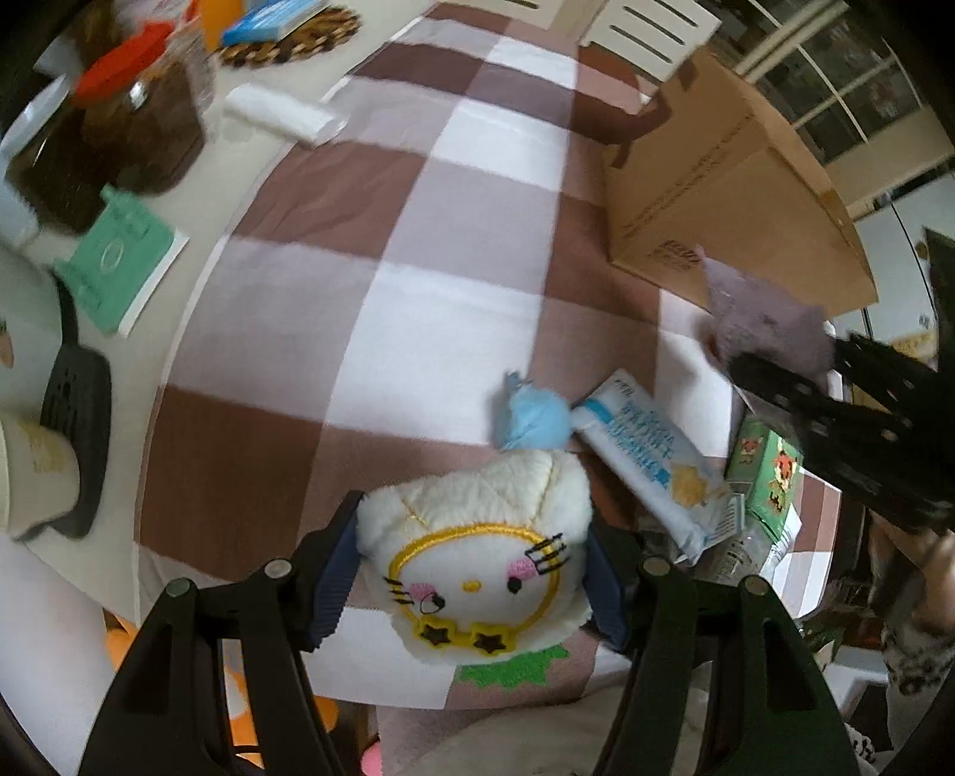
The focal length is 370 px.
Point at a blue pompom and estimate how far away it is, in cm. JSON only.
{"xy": [532, 418], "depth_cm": 19.3}
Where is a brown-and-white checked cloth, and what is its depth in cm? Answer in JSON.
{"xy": [418, 287], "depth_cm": 21.9}
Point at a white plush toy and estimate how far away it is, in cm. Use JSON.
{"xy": [478, 538], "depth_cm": 8.9}
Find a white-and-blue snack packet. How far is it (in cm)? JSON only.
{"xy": [648, 460], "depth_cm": 20.9}
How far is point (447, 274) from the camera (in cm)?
22.5
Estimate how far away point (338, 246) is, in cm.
20.9
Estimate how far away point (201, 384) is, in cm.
17.5
